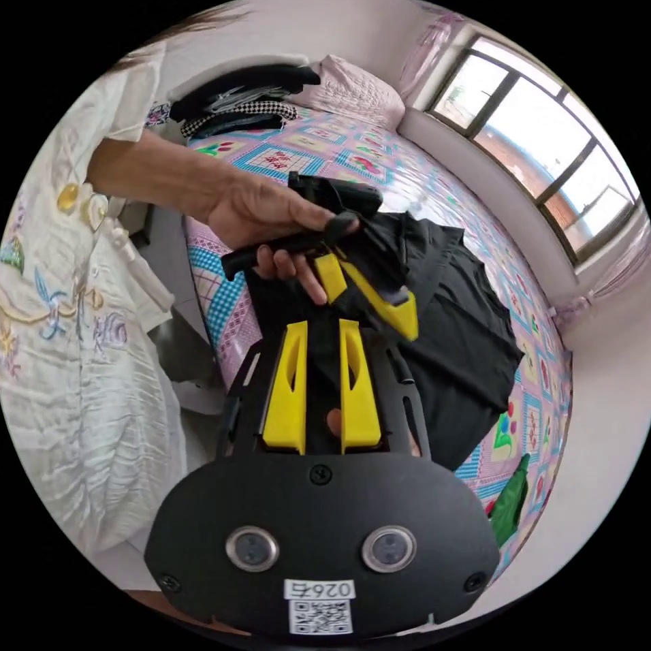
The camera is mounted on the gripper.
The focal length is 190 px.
The depth of pixel (314,389) is 13.8 in.
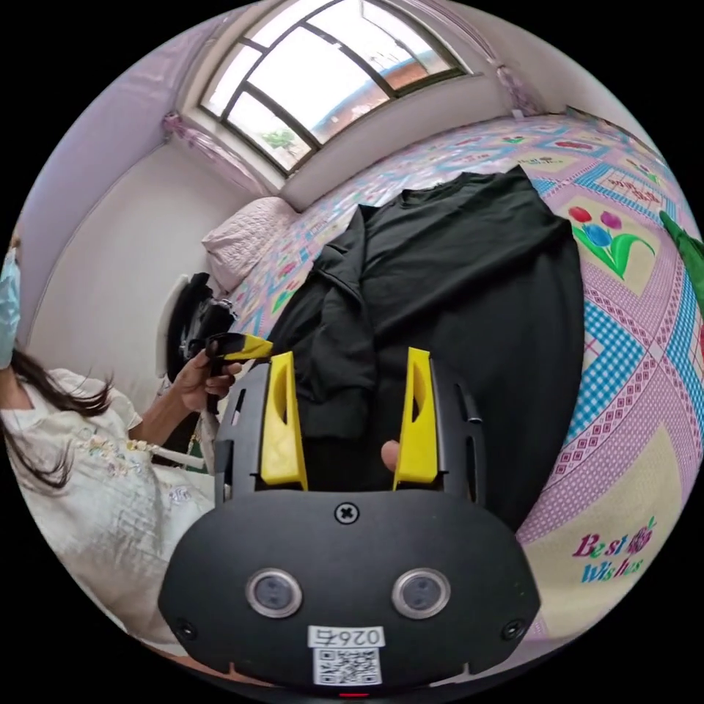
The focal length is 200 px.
The depth of pixel (323,294) is 25.3 in.
